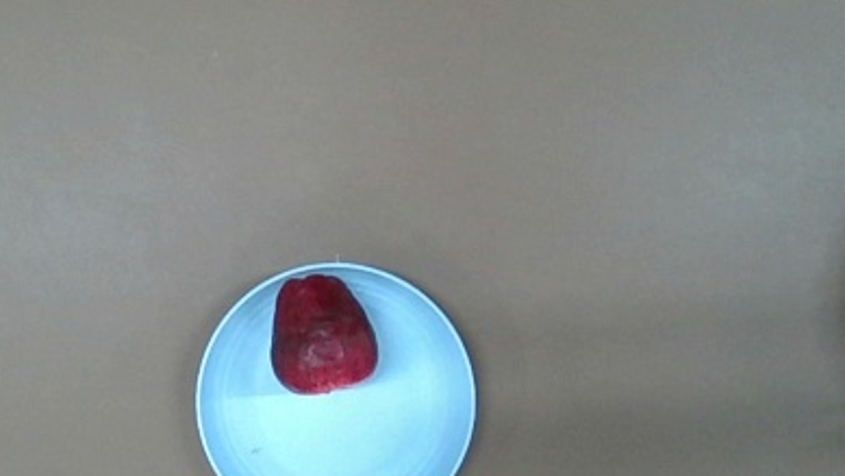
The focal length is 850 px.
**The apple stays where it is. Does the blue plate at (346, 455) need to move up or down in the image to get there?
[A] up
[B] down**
[A] up

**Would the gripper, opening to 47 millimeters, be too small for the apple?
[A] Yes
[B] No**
[A] Yes

